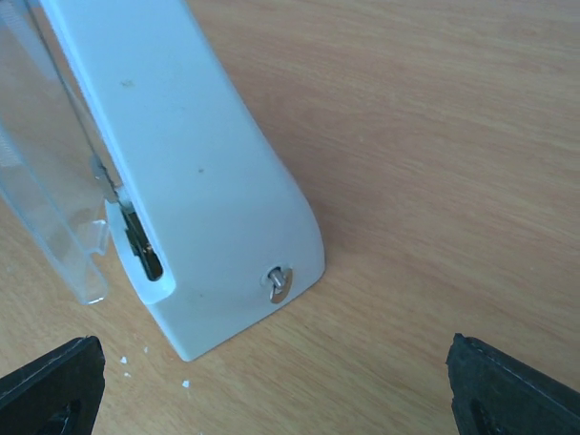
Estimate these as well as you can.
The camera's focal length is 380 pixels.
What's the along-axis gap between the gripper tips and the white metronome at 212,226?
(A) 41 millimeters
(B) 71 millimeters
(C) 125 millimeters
B
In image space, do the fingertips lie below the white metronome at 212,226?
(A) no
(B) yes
B
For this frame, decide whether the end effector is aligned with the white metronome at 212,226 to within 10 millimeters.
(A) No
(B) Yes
A
